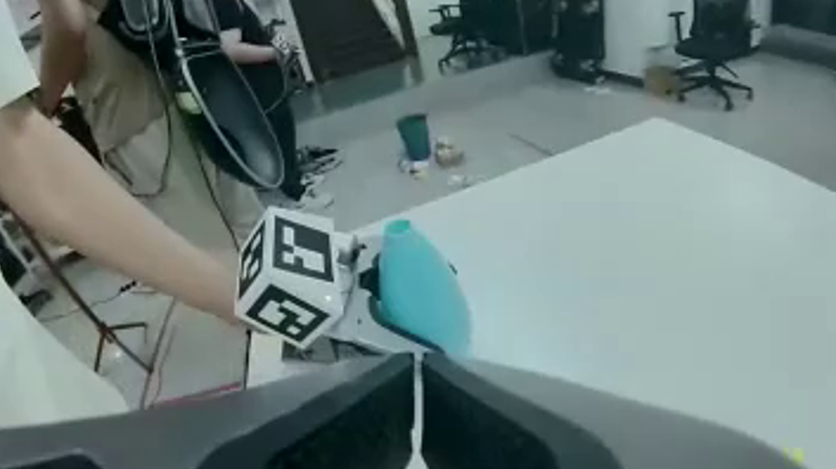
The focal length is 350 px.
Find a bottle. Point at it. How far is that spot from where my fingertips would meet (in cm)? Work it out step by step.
Where the fingertips would meet: at (394, 354), depth ~ 10.7 cm
Bottle: at (425, 287), depth ~ 29.9 cm
Ahead = object depth - fingertip depth = 29.9 - 10.7 = 19.2 cm
Right of the fingertips ~ 1.5 cm
Down from the fingertips ~ 3.4 cm
Total distance = sqrt(ahead**2 + right**2 + down**2) = sqrt(19.2**2 + 1.5**2 + 3.4**2) = 19.6 cm
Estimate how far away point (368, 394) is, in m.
0.083
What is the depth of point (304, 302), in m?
0.234
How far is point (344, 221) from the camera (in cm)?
241.7
